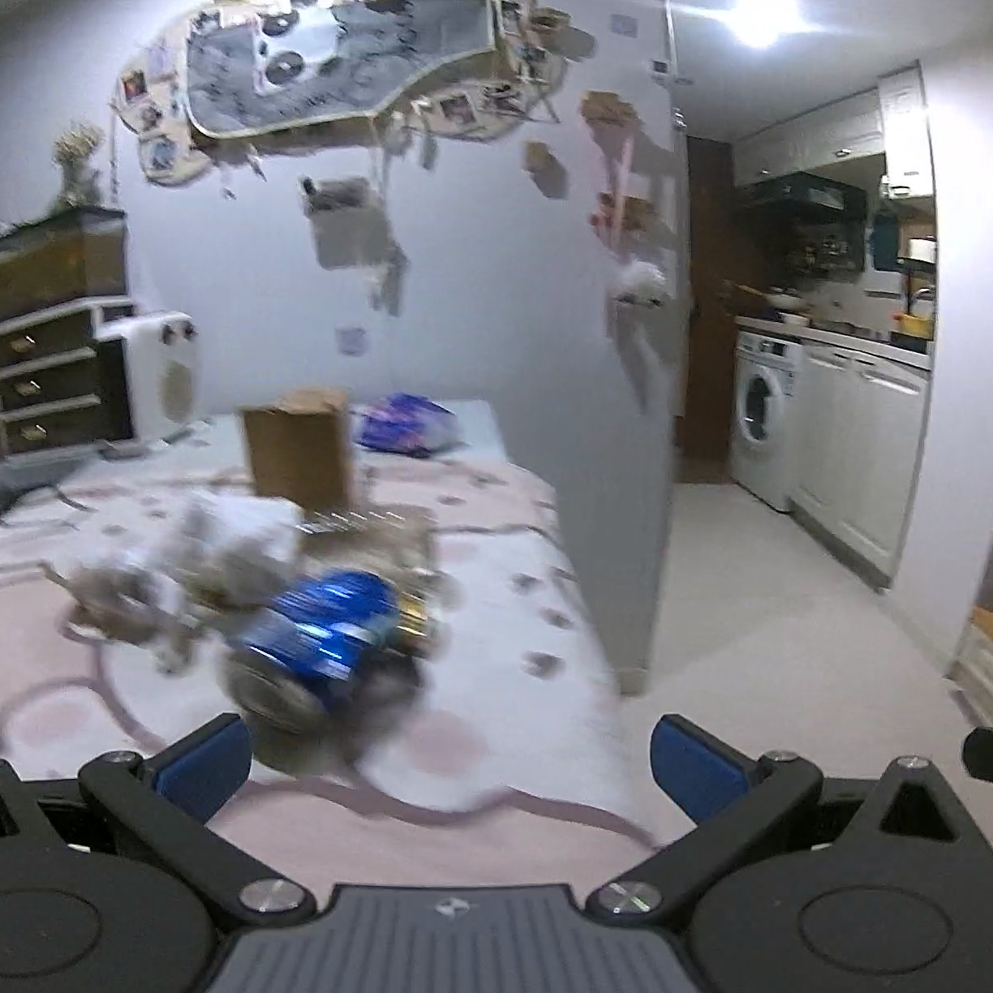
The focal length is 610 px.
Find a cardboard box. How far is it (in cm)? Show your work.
Position in the image: (296, 439)
Edges: (248, 458), (351, 446)
Apparent size = √((351 − 248)² + (458 − 446)²) = 104 px
Actual size ≈ 9.4 cm
Distance = focal length × actual size ÷ apparent size = 610 × 9.4 ÷ 104 = 55.1 cm
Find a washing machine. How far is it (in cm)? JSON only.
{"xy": [765, 435], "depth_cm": 267.5}
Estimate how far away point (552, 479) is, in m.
1.293
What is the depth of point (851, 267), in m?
2.277
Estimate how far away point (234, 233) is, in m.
1.049
